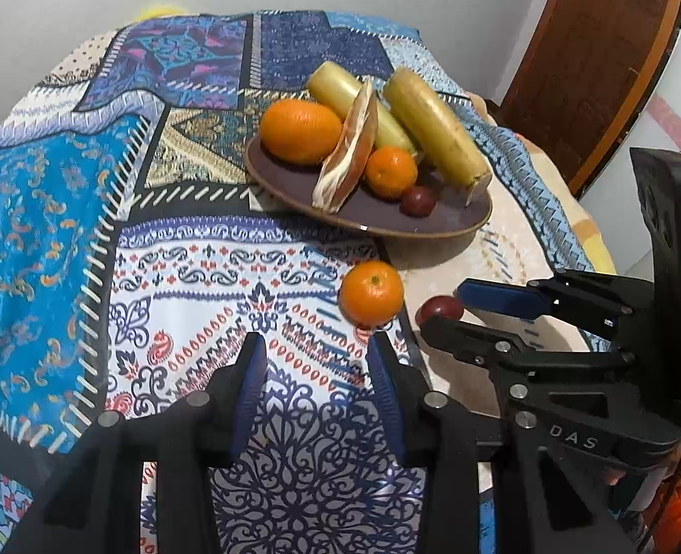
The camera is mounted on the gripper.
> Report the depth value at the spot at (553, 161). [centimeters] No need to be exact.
Roughly 156 cm from the viewpoint.
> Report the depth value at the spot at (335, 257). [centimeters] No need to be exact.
Roughly 19 cm from the viewpoint.
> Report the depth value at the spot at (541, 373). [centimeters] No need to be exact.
Roughly 10 cm from the viewpoint.
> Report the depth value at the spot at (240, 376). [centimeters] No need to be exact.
Roughly 9 cm from the viewpoint.
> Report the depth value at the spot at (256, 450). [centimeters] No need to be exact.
Roughly 12 cm from the viewpoint.
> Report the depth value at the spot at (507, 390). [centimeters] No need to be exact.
Roughly 10 cm from the viewpoint.
